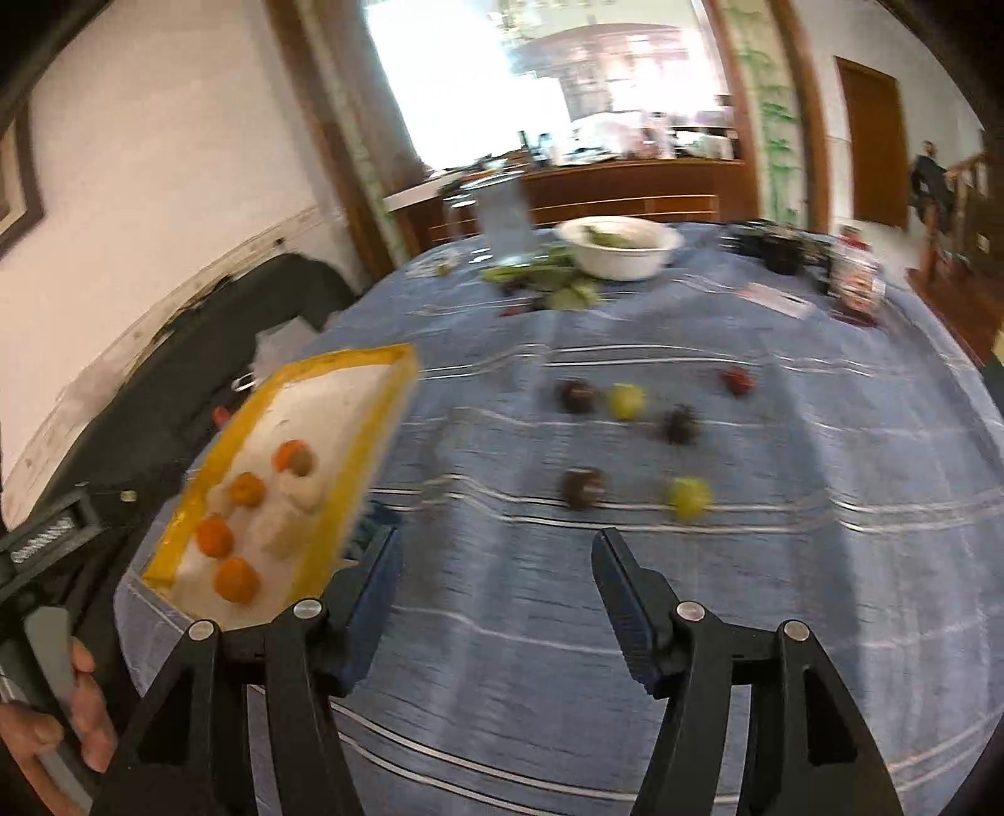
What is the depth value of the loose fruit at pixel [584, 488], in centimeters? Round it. 21
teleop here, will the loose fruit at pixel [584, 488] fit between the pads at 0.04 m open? Yes.
